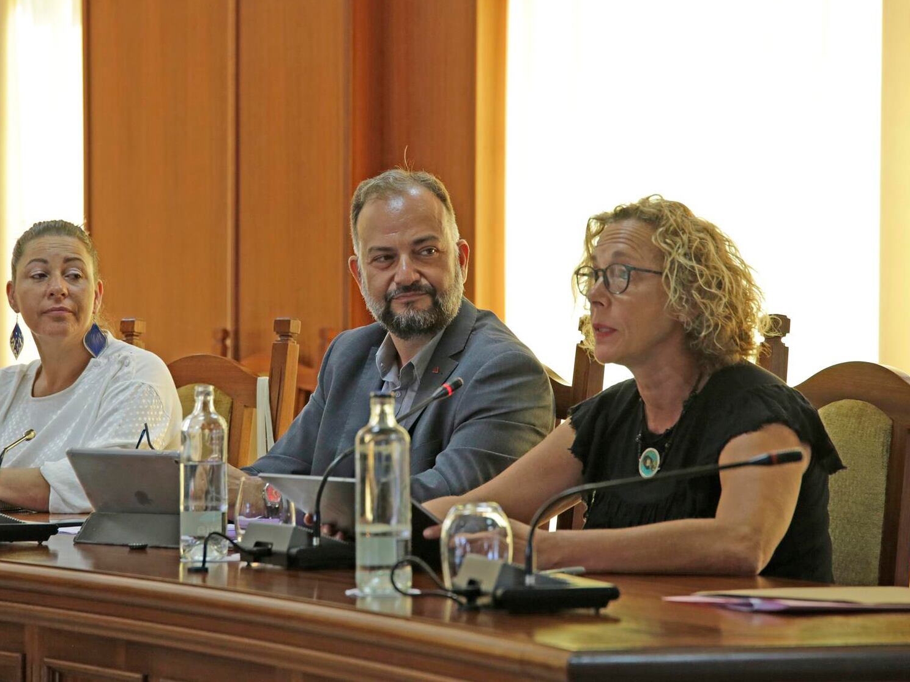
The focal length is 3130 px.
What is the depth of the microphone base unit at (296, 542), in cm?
405.5
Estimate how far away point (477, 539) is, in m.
3.811
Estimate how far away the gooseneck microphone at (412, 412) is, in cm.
408.5
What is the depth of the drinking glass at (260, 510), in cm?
442.6
